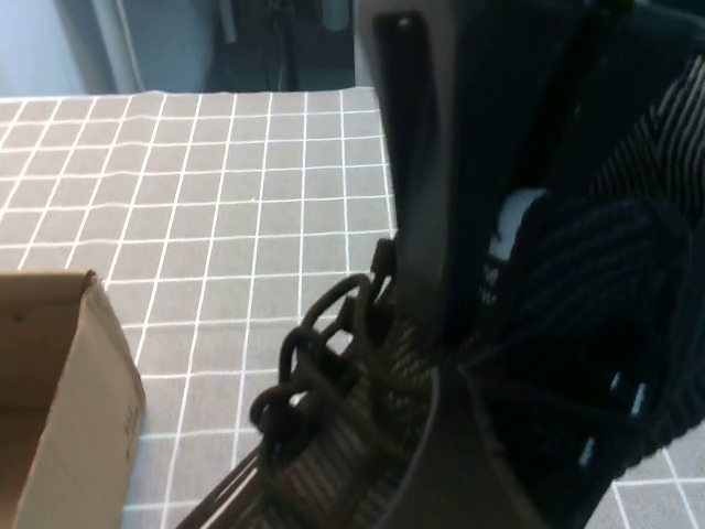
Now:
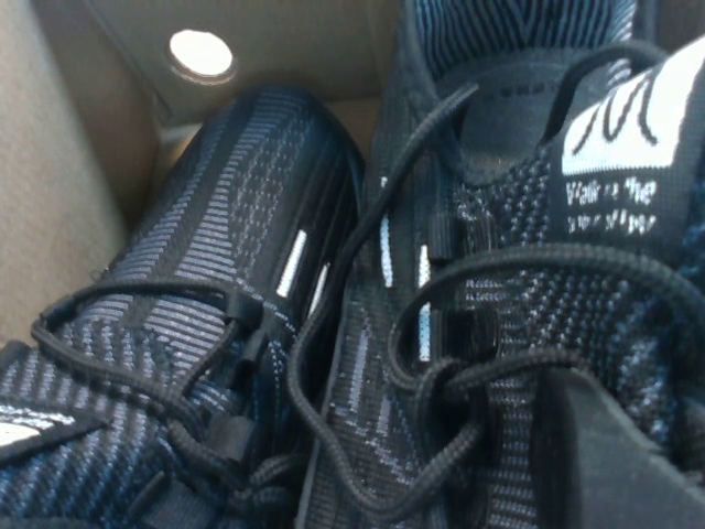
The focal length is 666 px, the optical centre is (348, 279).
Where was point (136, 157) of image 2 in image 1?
out of view
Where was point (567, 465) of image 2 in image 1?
on the gripper
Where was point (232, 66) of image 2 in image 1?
out of view
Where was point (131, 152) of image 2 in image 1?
out of view
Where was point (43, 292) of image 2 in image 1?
out of view
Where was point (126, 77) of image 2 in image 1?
out of view
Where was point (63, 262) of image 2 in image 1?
out of view
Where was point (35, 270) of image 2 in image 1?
out of view
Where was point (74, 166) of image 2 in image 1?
out of view
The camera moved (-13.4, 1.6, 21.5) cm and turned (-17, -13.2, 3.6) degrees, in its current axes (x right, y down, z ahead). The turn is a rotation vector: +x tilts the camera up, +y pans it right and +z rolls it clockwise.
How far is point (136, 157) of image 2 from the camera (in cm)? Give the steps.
Same point in image 1: out of view, so can't triangulate
Depth ≈ 26.3 cm
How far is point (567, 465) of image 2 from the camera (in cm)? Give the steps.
Same point in image 1: it moves with the camera, so can't triangulate
Depth ≈ 7.9 cm
